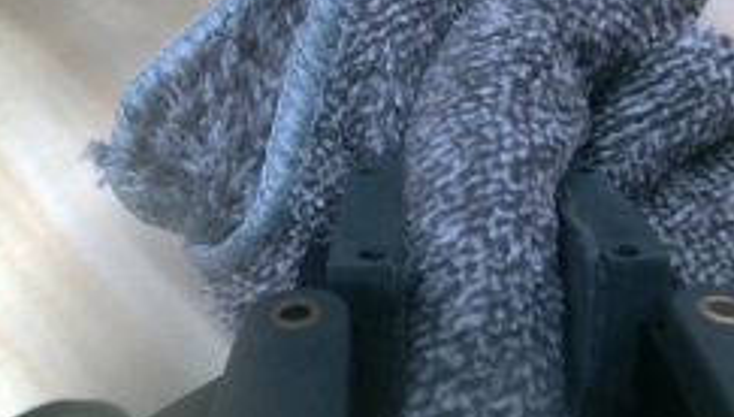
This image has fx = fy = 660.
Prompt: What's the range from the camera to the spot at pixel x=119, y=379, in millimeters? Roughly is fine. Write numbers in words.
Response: One hundred thirty-three millimetres.

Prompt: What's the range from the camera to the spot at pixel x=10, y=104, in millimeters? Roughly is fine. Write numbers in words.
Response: One hundred sixty-five millimetres.

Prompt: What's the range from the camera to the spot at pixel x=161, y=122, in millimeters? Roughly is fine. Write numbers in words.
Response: Eighty-nine millimetres.

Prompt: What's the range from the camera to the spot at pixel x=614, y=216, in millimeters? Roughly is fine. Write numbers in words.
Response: Seventy-seven millimetres.

